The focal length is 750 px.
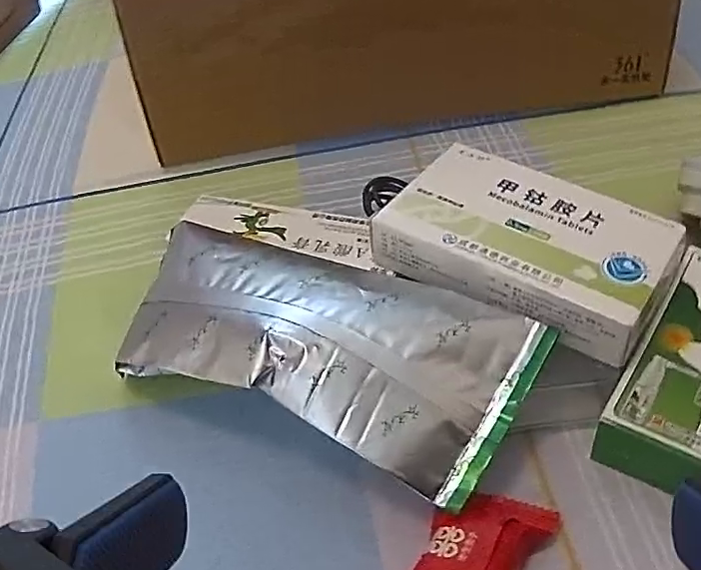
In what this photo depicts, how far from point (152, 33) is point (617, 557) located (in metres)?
0.343

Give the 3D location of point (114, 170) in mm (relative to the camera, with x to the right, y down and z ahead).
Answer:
(-153, -74, 461)

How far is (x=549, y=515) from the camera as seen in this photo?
0.264 metres

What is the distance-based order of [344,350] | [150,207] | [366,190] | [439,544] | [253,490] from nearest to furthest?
[439,544] → [344,350] → [253,490] → [366,190] → [150,207]

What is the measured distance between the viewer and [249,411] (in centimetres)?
32.2

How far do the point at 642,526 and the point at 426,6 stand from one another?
0.291m

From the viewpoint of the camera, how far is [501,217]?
313 millimetres

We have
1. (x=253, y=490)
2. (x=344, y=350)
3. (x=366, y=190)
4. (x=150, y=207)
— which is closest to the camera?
(x=344, y=350)

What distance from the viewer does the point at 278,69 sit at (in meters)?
0.412

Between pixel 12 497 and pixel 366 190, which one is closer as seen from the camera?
pixel 12 497

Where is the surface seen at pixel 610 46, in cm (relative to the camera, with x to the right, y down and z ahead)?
(15.9, -15.0, 42.7)

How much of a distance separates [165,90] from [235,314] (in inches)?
7.17

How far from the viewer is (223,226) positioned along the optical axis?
14.71 inches

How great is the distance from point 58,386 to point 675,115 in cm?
40.5

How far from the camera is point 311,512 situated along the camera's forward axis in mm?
286

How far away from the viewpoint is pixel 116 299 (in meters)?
0.382

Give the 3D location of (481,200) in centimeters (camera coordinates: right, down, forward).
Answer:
(5.7, -3.7, 32.1)

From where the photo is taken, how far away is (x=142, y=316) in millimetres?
321

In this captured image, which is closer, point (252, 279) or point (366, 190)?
point (252, 279)

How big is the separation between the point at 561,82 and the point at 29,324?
1.135ft

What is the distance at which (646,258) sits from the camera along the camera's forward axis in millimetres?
288

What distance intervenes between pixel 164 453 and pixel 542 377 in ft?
0.535

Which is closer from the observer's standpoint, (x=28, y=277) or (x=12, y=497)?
(x=12, y=497)
